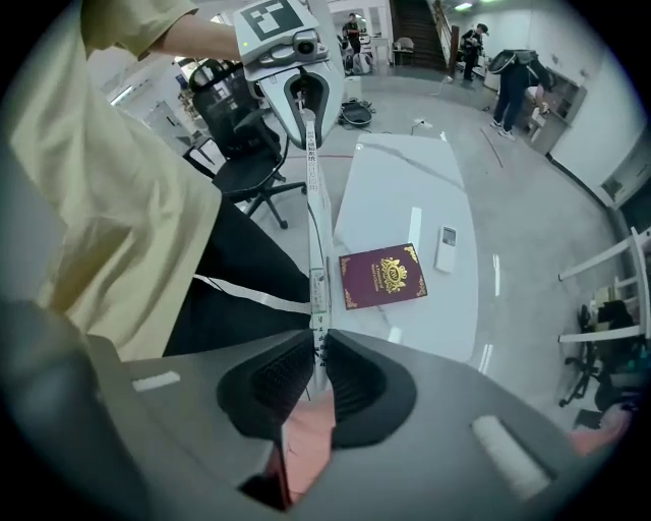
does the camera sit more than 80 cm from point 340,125 Yes.
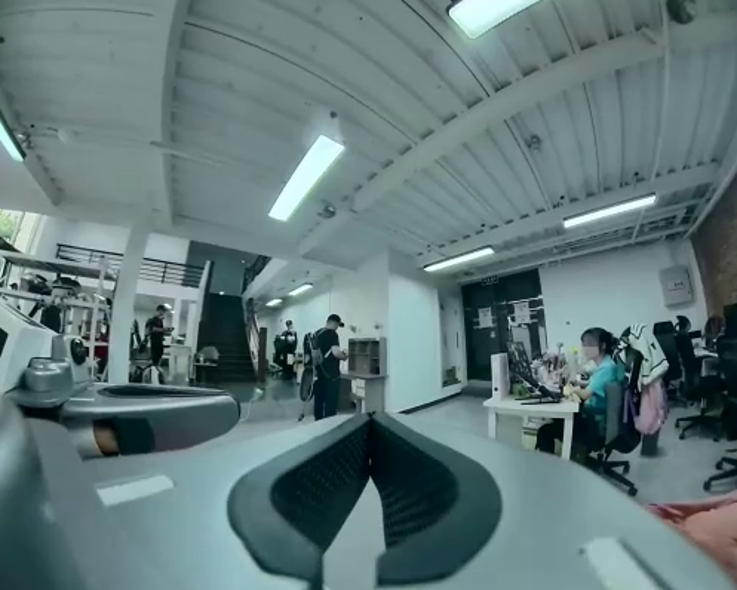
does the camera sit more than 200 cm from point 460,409 Yes.
